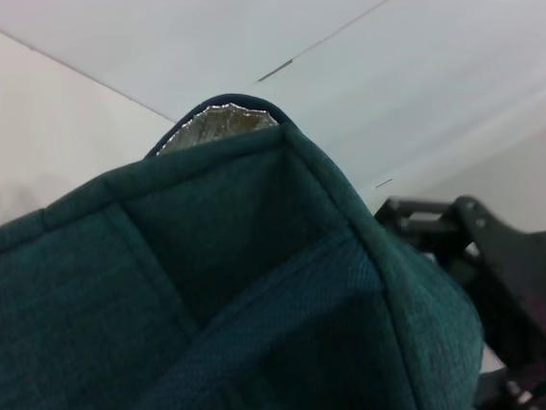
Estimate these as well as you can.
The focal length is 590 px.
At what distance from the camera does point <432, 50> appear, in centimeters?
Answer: 75.8cm
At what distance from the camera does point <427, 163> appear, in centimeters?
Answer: 127.9cm
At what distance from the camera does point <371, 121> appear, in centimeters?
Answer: 90.7cm
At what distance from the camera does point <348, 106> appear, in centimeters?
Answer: 81.8cm
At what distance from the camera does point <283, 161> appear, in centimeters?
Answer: 16.9cm
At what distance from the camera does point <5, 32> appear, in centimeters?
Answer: 44.3cm
